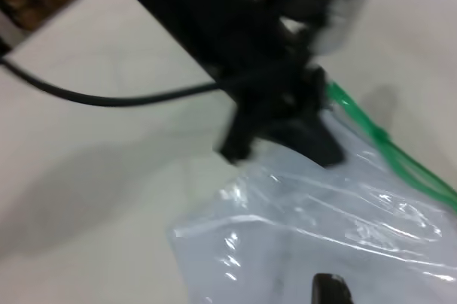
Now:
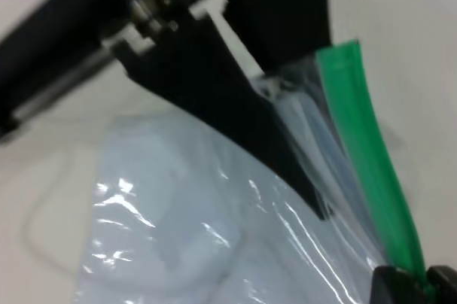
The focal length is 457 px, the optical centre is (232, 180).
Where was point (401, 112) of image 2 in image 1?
[414, 131]
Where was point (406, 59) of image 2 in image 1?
[414, 93]
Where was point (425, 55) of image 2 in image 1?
[427, 89]
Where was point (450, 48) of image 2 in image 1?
[444, 83]
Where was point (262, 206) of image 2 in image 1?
[325, 203]
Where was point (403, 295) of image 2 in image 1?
on the gripper
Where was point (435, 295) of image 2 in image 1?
on the gripper
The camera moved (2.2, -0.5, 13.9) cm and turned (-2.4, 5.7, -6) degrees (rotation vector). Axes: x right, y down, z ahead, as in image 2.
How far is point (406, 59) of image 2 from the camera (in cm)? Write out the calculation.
Same point in image 1: (414, 93)
Lens distortion: small
With the camera's turn undone = (414, 93) rotated by (2.4, -5.7, 6) degrees = (373, 93)
Disparity in y = 93 - 59 = 34 px
Pixels from centre = 93 - 180 = -87 px
Depth = (focal length · move down - pixels from centre · move ahead) / disparity = (457 · (-0.5) - (-87) · 13.9) / 34 = (-228.5 - (-1209.3)) / 34 = 980.8 / 34 = 28.8 cm
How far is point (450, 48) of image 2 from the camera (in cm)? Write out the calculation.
Same point in image 1: (444, 83)
Lens distortion: small
With the camera's turn undone = (444, 83) rotated by (2.4, -5.7, 6) degrees = (402, 87)
Disparity in x = 402 - 450 = -48 px
Pixels from centre = 402 - 232 = 170 px
Depth = (focal length · move right - pixels from centre · move ahead) / disparity = (457 · 2.2 - 170 · 13.9) / (-48) = (1005.4 - 2363) / (-48) = -1357.6 / (-48) = 28.3 cm
